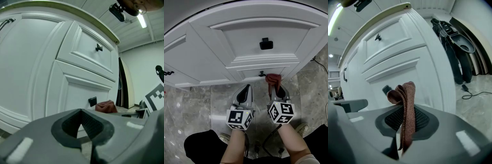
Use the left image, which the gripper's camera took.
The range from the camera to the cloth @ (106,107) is 143 millimetres.
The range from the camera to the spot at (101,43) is 224 millimetres.
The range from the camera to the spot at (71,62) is 144 millimetres.
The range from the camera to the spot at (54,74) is 120 millimetres.
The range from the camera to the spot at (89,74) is 173 millimetres.
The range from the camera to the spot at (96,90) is 194 millimetres.
